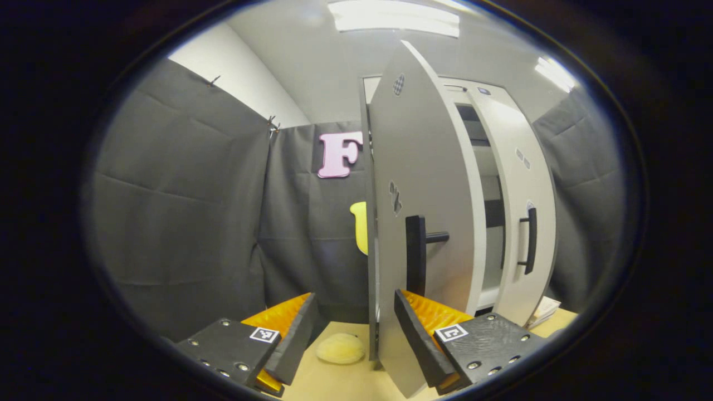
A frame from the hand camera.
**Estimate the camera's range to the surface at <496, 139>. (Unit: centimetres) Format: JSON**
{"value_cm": 28.9}

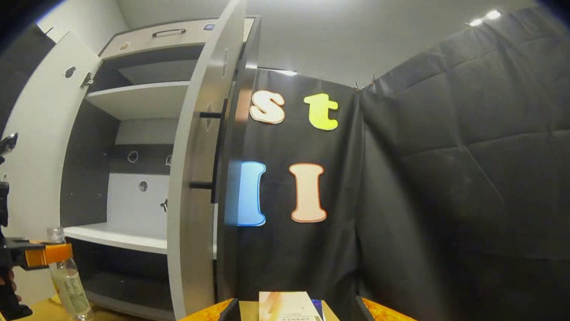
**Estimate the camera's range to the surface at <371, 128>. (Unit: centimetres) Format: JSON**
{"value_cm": 119.8}

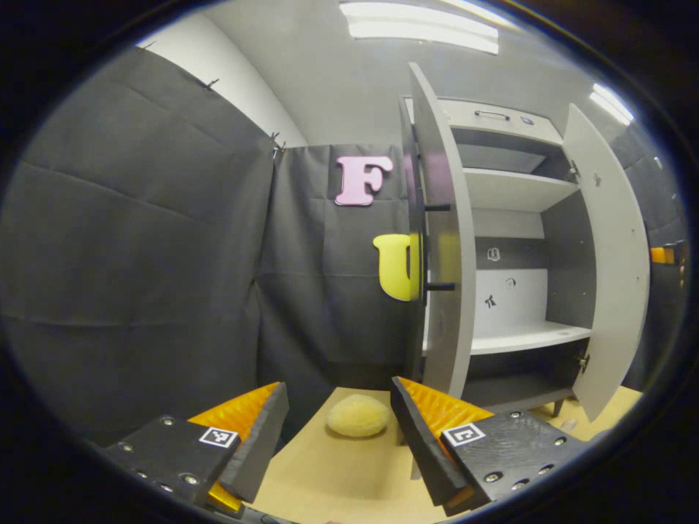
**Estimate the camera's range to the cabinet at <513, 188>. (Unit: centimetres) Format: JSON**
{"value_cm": 53.8}

